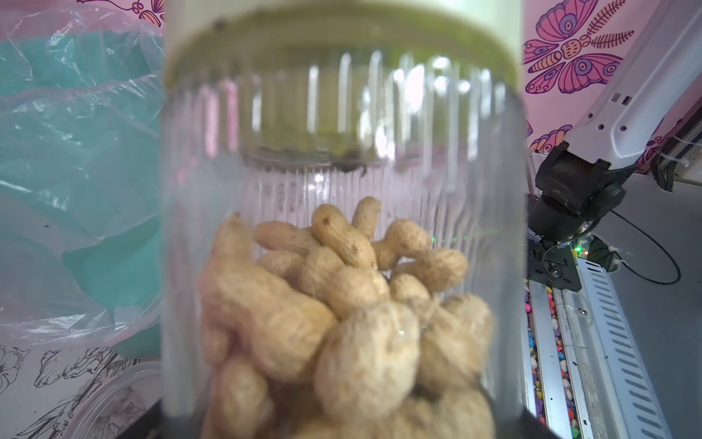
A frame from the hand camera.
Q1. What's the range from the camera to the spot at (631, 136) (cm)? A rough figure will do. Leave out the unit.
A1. 27

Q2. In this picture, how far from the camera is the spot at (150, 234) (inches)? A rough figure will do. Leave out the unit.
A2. 8

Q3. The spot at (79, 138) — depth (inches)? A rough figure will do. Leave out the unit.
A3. 5

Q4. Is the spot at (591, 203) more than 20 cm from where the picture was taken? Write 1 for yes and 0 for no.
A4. 1

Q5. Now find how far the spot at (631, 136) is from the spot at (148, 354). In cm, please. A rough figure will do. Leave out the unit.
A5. 58

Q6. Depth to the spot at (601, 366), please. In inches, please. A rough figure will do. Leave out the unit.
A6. 11

